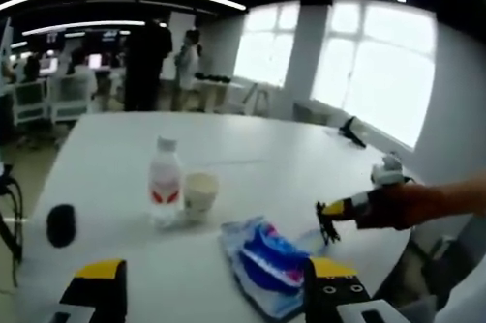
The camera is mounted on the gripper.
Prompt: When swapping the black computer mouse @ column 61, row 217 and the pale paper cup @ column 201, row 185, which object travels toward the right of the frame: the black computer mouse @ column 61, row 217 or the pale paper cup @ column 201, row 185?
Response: The black computer mouse.

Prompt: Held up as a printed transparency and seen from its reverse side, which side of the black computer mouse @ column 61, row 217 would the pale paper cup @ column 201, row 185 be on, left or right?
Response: Left.

